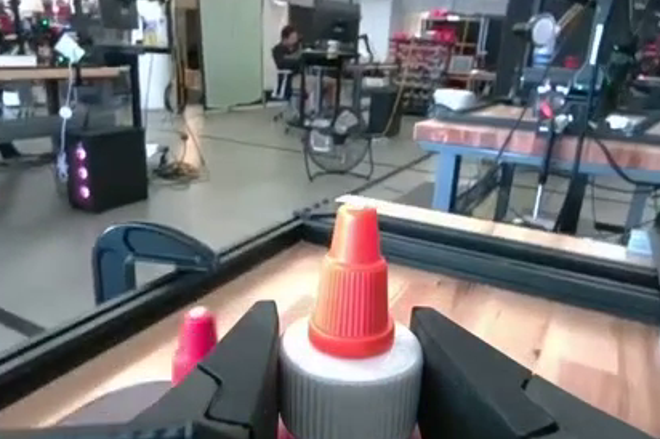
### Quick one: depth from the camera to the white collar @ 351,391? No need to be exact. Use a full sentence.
From the lens, the white collar @ 351,391 is about 9 centimeters away.

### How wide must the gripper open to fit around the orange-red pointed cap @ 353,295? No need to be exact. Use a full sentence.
The orange-red pointed cap @ 353,295 has a width of 1 centimeter.

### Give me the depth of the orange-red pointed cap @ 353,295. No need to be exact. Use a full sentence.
Seen from the camera, the orange-red pointed cap @ 353,295 lies at a depth of 9 centimeters.

